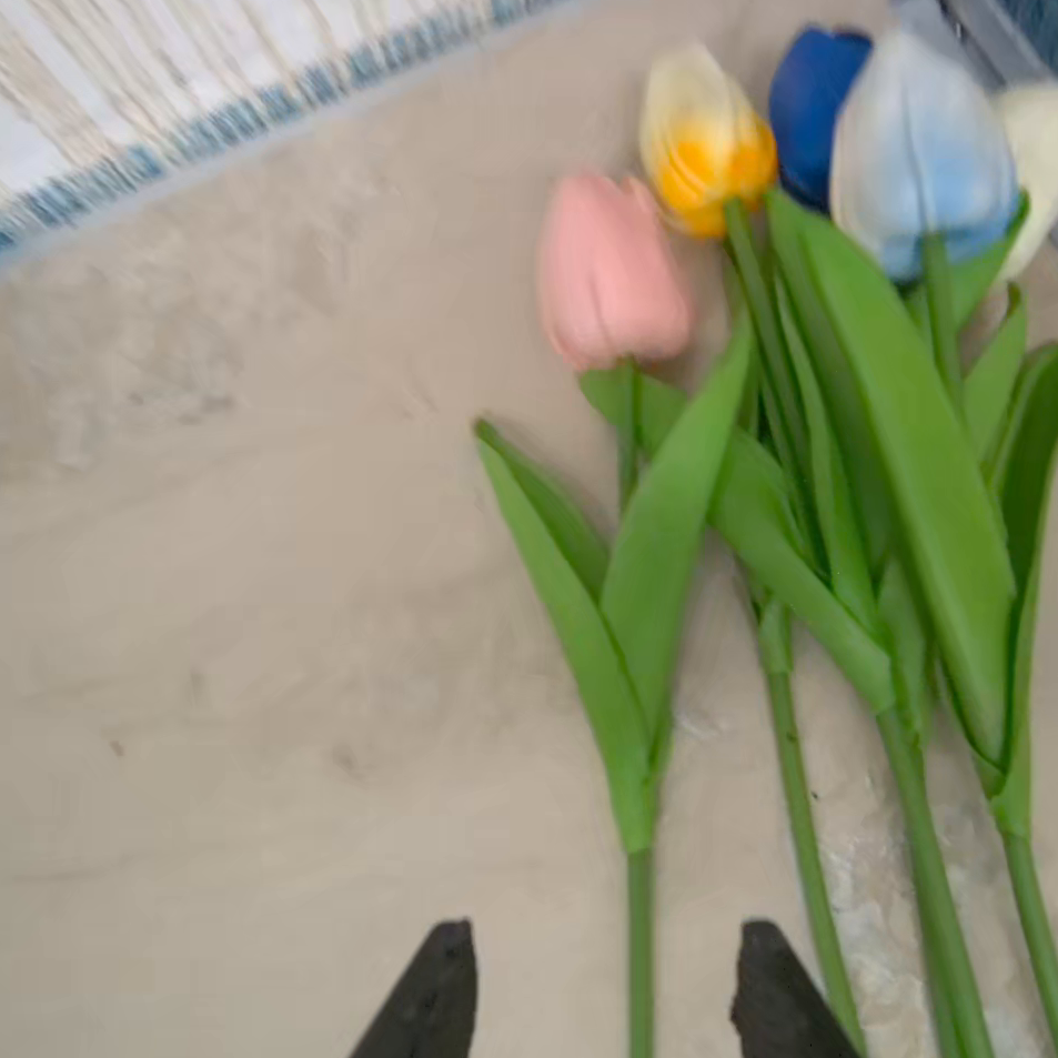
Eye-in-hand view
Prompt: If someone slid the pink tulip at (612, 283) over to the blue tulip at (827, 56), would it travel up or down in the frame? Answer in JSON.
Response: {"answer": "up"}

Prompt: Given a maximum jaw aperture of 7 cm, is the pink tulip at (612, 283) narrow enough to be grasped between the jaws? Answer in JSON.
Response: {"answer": true}

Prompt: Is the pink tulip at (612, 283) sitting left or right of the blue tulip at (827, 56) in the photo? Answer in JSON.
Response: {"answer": "left"}

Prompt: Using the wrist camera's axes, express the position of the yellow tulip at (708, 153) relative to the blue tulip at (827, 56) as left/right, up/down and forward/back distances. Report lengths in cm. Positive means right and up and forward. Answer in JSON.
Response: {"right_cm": -2.9, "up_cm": -2.3, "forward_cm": -0.2}

